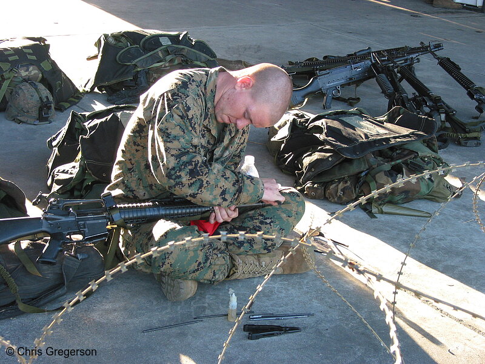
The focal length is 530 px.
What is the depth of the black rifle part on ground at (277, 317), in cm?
276.2
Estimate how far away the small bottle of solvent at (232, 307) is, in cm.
267.6
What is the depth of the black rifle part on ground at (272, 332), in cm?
264.5
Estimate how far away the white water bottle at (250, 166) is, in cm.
357.0
